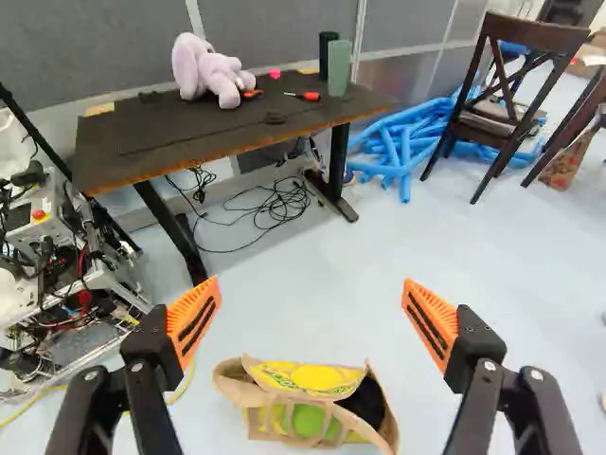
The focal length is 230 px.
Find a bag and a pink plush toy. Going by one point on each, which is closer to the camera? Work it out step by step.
Bag: at (299, 405), depth ≈ 59.9 cm
Pink plush toy: at (201, 68), depth ≈ 68.8 cm
Compare the depths: 59.9 < 68.8
Closer: bag
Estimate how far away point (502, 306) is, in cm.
101.1
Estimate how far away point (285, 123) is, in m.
0.707
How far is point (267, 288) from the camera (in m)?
1.069
